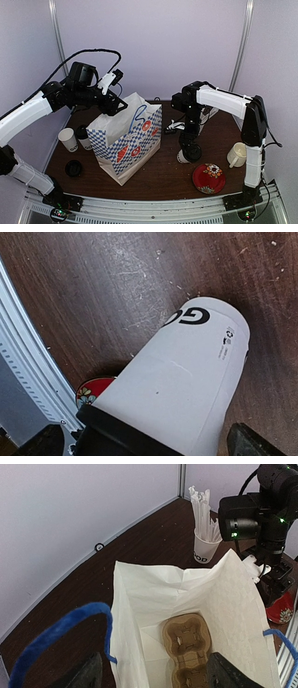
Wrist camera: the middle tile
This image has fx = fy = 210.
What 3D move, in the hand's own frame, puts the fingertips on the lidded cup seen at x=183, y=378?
0.017 meters to the right; 0.026 meters up; 0.016 meters forward.

